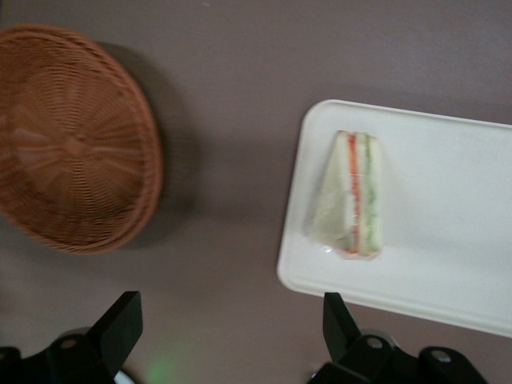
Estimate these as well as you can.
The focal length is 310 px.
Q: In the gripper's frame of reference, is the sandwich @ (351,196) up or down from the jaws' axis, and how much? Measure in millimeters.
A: It's 23 mm up.
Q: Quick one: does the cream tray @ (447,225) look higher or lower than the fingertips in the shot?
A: The cream tray @ (447,225) is higher in the shot.
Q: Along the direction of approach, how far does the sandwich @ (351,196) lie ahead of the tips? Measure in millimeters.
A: 178 mm more.
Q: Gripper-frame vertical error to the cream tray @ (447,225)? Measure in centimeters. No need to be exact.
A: You'd move 2 cm down.
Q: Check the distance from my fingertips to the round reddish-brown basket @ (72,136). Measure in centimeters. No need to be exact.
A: I estimate 39 cm.
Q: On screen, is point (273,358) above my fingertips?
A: No.
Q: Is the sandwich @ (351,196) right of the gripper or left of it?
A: That's right.
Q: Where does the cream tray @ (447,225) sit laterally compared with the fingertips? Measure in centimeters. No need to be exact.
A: Looks like 25 cm right.
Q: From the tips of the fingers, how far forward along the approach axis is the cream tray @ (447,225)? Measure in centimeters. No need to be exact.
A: Roughly 22 cm.
